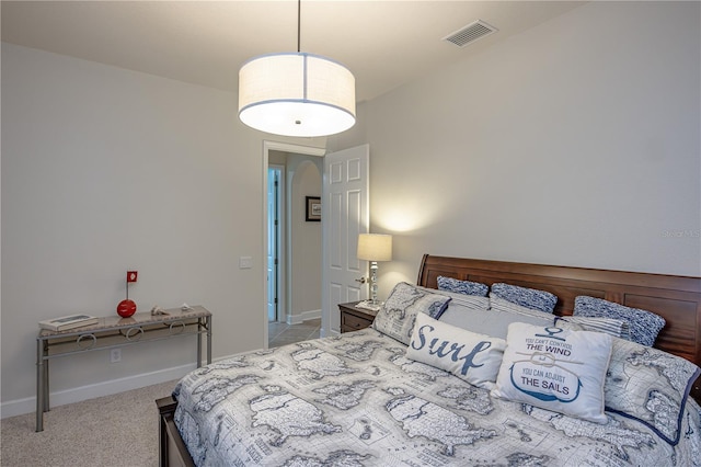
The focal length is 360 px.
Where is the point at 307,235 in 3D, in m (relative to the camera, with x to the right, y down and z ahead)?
(-0.66, 0.02, 5.52)

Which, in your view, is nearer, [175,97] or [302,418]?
[302,418]

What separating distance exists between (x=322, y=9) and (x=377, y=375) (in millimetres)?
2201

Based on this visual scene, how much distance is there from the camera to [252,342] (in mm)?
3955

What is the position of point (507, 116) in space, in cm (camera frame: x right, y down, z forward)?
(117, -87, 270)

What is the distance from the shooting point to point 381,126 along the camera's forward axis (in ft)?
12.6

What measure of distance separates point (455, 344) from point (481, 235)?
1.21 meters

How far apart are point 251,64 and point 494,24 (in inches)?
70.9

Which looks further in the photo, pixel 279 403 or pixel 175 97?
pixel 175 97

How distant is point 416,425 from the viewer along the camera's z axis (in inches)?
54.9

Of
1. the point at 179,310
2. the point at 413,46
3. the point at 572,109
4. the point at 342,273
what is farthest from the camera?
the point at 342,273

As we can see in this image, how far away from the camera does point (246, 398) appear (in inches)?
62.8

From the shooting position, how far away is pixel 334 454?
1212mm

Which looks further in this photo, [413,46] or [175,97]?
[175,97]

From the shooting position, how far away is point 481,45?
9.12 ft

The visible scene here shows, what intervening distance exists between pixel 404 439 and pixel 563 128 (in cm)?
216

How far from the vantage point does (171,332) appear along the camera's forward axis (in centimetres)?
334

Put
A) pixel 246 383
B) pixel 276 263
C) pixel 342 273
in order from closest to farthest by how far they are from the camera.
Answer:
pixel 246 383 < pixel 342 273 < pixel 276 263

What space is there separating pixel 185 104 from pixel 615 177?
356cm

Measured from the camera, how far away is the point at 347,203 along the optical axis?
4.05 meters

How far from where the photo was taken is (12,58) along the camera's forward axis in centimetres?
276

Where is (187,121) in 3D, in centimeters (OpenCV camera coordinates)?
(-158, -109, 352)

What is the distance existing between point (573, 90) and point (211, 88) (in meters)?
3.16
